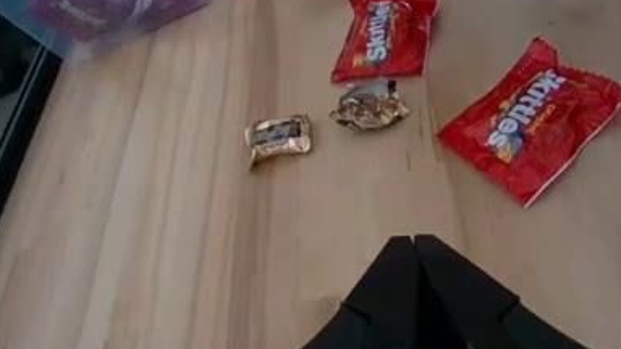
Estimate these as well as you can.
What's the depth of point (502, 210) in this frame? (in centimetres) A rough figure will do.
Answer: ~26 centimetres
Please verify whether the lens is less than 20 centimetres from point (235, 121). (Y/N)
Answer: N
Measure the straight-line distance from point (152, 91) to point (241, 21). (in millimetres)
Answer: ~100 millimetres
